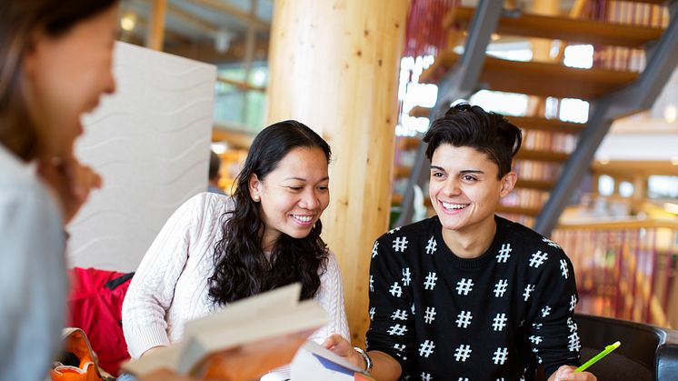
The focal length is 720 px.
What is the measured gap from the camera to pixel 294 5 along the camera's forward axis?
2.80m

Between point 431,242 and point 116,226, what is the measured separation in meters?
1.62

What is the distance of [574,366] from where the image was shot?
77.8 inches

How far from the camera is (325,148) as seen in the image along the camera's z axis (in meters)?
2.10

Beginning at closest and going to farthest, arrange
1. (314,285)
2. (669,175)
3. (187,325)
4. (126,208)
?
(187,325) → (314,285) → (126,208) → (669,175)

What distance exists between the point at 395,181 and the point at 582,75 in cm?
220

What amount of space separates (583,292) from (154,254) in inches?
213

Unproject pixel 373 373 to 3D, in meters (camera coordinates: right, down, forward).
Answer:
(0.09, 0.49, 1.93)

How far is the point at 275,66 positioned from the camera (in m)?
2.89

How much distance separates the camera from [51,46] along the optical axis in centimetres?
82

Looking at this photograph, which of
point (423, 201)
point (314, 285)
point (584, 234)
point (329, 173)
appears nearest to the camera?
point (314, 285)

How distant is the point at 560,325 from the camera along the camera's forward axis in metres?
2.06

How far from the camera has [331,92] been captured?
8.91 feet

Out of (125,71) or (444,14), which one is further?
(444,14)

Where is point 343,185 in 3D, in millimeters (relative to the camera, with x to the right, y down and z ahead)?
(19, -21, 2727)

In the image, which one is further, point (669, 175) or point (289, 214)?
point (669, 175)

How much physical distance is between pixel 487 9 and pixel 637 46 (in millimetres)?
1087

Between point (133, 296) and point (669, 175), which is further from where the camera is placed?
point (669, 175)

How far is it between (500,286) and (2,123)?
1.60 metres

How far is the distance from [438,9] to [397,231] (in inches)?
139

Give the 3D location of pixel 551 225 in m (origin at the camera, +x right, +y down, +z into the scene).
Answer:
(1.44, 0.23, 4.86)

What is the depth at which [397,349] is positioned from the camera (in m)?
2.06

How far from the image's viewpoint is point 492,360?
205 cm
